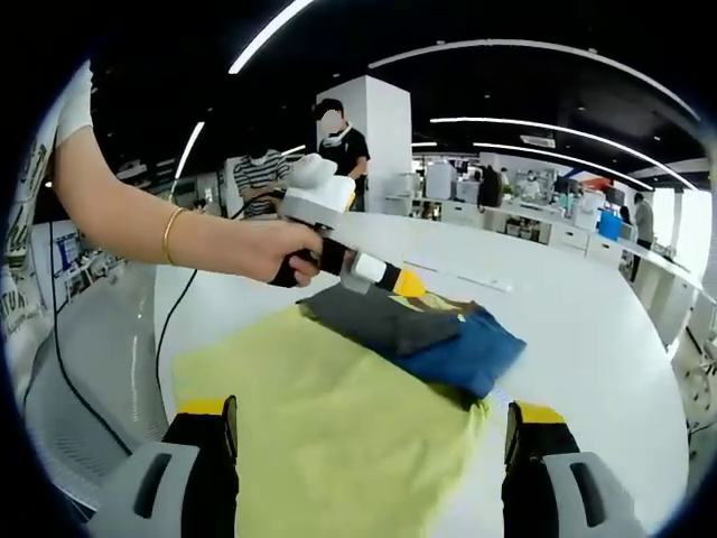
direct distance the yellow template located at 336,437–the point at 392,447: 5.1 cm.
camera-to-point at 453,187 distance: 225.8 cm.
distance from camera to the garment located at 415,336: 31.6 cm.
